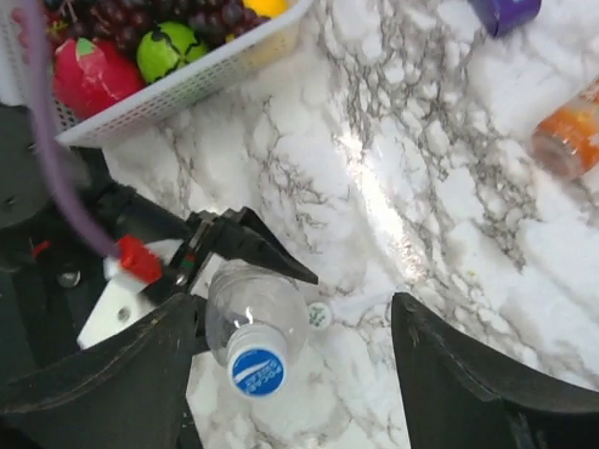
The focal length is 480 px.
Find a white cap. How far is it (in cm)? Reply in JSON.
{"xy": [258, 346], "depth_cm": 22.4}
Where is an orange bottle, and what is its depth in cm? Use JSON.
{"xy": [577, 135], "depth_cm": 42.4}
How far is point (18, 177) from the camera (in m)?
0.218
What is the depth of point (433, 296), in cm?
48.8
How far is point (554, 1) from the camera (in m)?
0.518
